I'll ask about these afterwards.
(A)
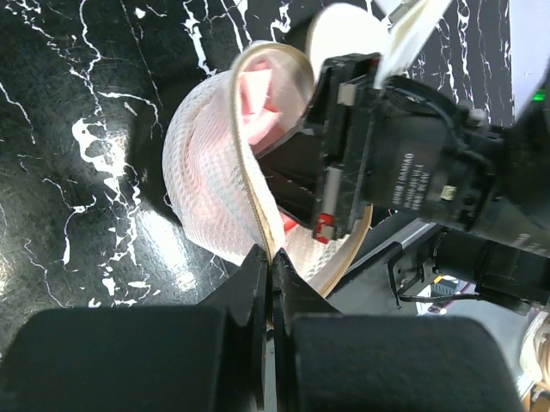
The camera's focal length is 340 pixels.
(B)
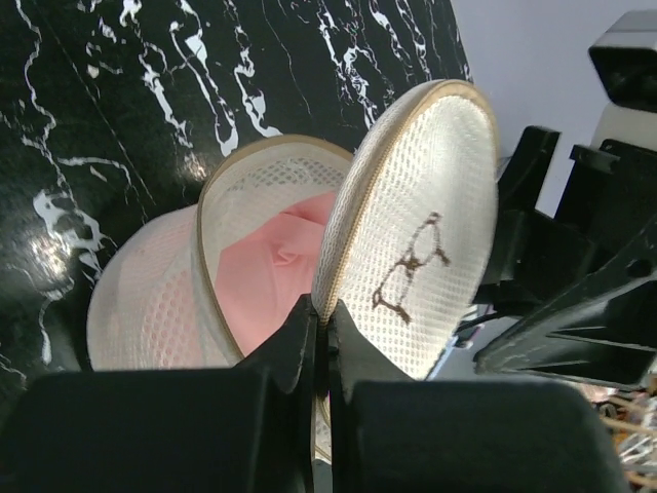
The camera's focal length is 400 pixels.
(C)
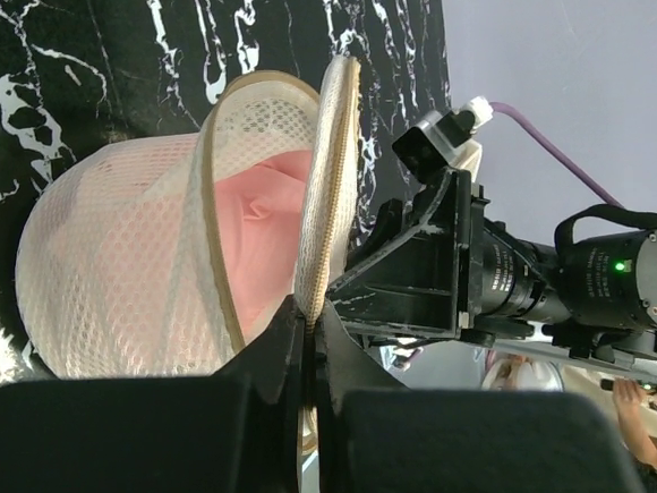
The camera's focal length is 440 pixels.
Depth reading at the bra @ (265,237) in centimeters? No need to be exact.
26

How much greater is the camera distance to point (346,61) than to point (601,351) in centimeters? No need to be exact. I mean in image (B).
22

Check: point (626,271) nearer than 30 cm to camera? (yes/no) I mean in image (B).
yes

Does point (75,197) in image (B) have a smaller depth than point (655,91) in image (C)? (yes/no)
yes

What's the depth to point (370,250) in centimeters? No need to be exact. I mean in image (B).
16

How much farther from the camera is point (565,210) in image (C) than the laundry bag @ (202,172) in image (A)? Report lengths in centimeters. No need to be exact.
54

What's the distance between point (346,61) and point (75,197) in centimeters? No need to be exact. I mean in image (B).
29

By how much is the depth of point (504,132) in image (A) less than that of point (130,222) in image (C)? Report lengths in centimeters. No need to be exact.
4

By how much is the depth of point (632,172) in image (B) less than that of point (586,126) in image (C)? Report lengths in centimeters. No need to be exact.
45

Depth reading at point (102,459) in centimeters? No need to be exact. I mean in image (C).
3

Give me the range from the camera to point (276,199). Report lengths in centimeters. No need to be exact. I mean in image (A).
23

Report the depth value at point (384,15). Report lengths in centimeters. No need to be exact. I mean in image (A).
35

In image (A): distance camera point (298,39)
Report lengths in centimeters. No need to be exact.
30

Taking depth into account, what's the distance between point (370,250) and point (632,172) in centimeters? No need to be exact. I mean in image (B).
14

